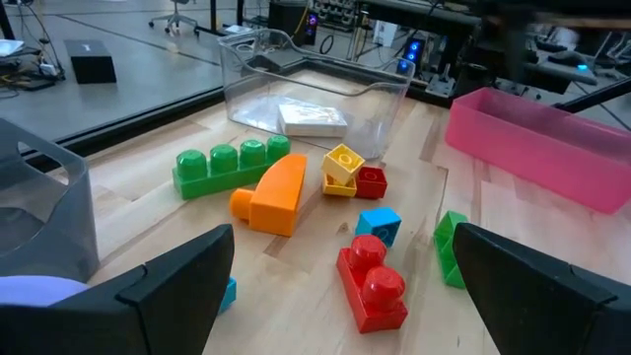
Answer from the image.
<question>If the green brick at 446,259 swapped spots with whatever lies at the centre of the frame, would the green brick at 446,259 head right or left?</question>
<answer>Left.</answer>
<question>Which direction, right or left, do you sweep the small blue brick at 380,221 to get it closer to the gripper, as the camera sees it?</question>
<answer>Left.</answer>
